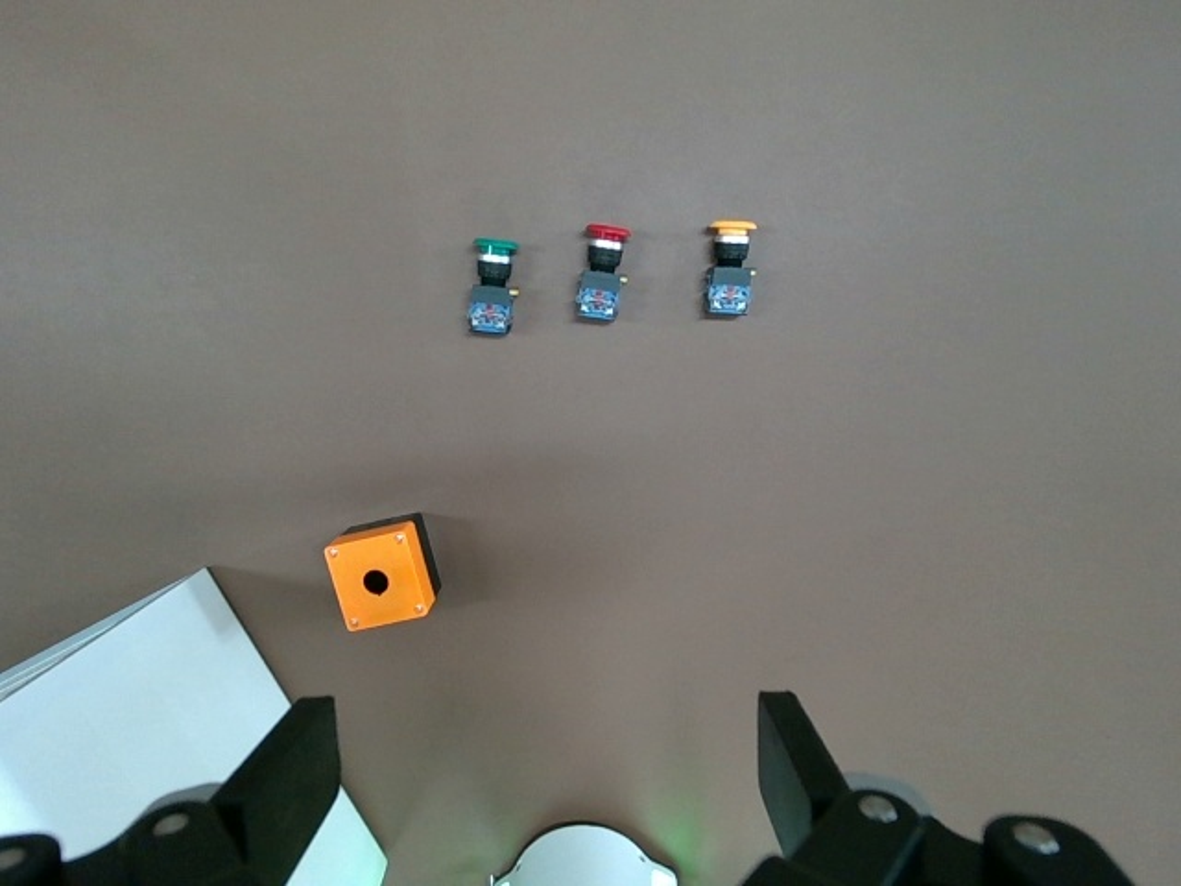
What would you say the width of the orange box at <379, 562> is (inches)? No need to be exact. Approximately 3 inches.
